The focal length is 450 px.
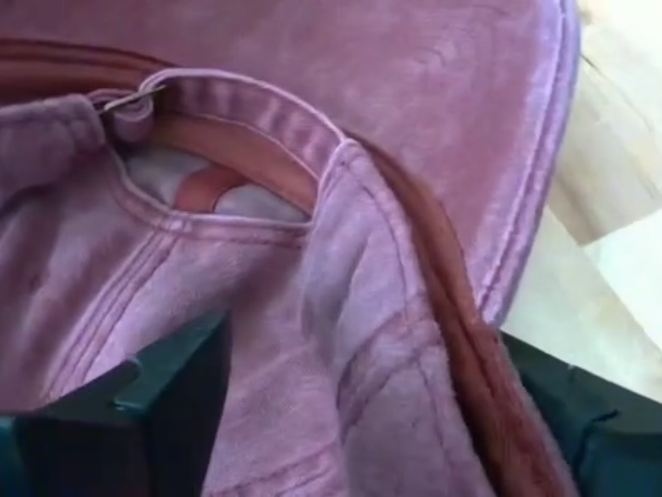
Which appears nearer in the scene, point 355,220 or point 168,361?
point 168,361

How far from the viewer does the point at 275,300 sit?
137 millimetres

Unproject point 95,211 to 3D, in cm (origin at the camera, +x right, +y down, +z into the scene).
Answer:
(-7.7, -1.2, 14.1)

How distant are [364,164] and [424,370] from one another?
59 mm

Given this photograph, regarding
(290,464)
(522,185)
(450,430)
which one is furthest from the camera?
(290,464)

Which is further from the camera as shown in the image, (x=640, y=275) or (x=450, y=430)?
(x=640, y=275)

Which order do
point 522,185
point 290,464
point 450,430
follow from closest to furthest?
point 450,430 → point 522,185 → point 290,464

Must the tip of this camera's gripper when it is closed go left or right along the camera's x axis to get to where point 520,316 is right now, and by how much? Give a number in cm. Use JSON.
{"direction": "right", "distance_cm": 5.3}

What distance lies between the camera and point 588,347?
5.17 inches

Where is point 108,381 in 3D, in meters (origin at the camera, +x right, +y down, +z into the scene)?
(-0.034, 0.020, 0.066)

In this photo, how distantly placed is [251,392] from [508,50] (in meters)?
0.12

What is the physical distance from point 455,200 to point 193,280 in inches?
3.09

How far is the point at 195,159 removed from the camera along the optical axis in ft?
0.50

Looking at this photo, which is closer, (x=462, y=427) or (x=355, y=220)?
(x=462, y=427)

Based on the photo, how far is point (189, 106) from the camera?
0.476 feet

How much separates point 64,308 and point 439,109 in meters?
0.13

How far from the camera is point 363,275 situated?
0.320 feet

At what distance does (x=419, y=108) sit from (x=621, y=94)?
0.08m

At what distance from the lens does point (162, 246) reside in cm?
13.8

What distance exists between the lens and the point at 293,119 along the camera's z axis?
0.460 ft

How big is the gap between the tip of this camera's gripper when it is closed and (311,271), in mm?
24

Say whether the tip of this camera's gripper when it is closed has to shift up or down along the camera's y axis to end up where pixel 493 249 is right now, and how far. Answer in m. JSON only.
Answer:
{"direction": "up", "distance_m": 0.020}

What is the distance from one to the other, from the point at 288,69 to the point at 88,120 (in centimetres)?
7.0

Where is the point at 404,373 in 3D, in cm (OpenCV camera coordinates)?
(1.2, 2.1, 7.5)

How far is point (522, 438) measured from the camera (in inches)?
2.86

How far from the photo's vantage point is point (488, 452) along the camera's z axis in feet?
0.25

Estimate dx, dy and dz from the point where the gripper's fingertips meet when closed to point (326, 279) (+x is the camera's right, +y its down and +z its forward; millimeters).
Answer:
(-5, -12, 6)
